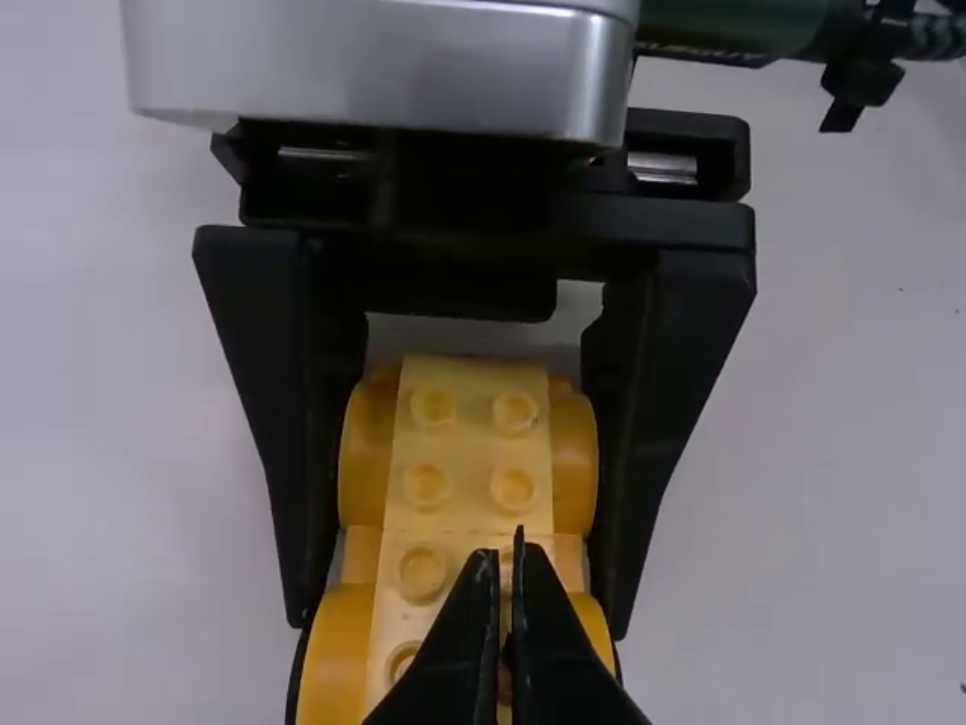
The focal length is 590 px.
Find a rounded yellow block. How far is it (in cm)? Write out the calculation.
Location: (337, 656)
Endpoints: (307, 652), (367, 659)
Size in pixels = sqrt((367 - 307)**2 + (659 - 652)**2) = 60 px
Actual size ~ 1.0 cm
Distance from the camera = focal length * actual size / size in pixels = 590 * 1.0 / 60 = 9.8 cm
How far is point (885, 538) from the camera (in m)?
0.15
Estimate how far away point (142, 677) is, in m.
0.12
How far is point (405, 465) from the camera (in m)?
0.11
